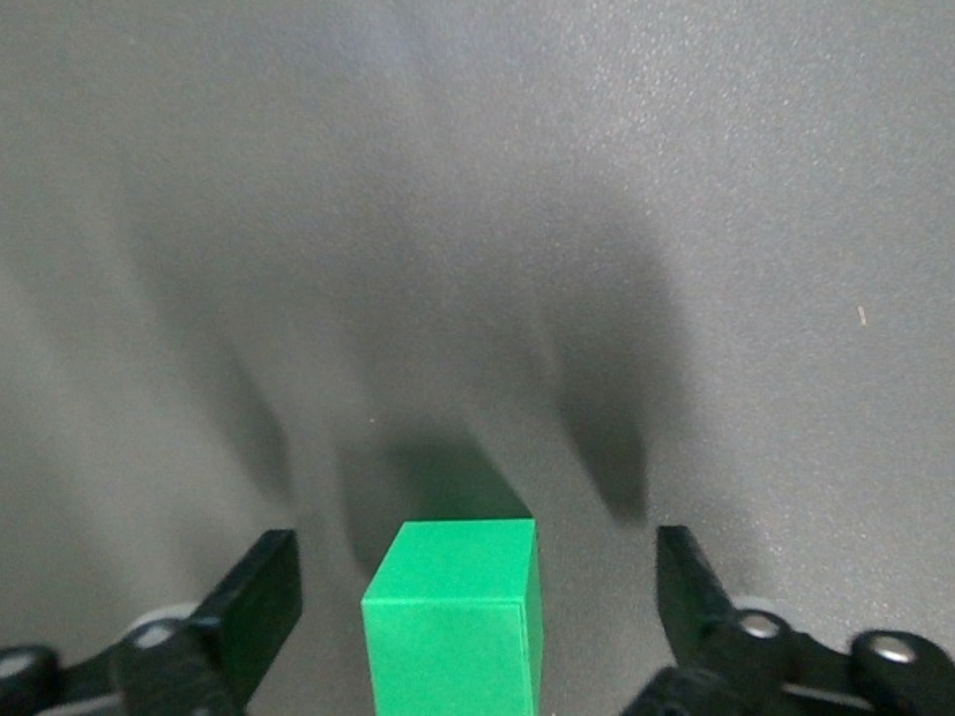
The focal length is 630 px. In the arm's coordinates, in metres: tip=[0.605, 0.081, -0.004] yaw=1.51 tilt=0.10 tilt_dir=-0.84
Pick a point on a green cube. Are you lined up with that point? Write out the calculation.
Green cube: pixel (453, 616)
Where the gripper would land: (480, 571)
Error right in the picture ≈ 0.001 m
Error up in the picture ≈ 0.013 m, after correcting for the viewing angle (in raw pixels, the point is below the landing spot)
Picture right, in the arm's axes = (cos(yaw), sin(yaw)) = (cos(1.51), sin(1.51)) = (0.061, 0.998)
Picture up, in the arm's axes = (-sin(yaw), cos(yaw)) = (-0.998, 0.061)
Move = error right * picture right + error up * picture up = 0.001 * (0.061, 0.998) + 0.013 * (-0.998, 0.061) = (-0.013, 0.002) m
Goal = tip + move = (0.605, 0.081) + (-0.013, 0.002) = (0.592, 0.083) m
Distance to move = sqrt((-0.013)^2 + 0.002^2) = 0.013 m
Lined up (within 0.02 m)? 0.013 < 0.02, so yes
